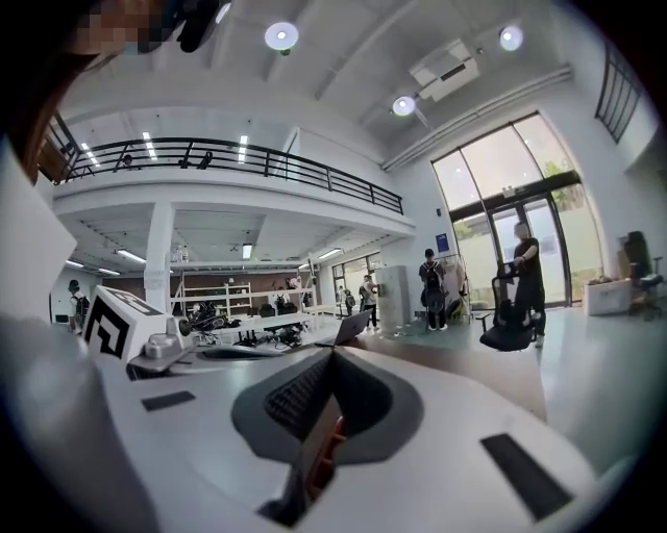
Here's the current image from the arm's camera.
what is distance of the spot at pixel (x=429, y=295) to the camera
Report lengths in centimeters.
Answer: The camera is 278.2cm from the spot at pixel (x=429, y=295).
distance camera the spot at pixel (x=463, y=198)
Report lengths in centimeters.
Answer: The depth is 305.5cm.
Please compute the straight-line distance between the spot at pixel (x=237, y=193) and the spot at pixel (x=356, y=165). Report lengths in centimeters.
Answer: Roughly 313.0cm in a straight line.
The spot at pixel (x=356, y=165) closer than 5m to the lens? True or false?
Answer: true
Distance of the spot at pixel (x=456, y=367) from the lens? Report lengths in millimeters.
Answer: Maybe 457mm.
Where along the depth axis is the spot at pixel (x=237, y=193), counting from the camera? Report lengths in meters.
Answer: It's 1.743m away.
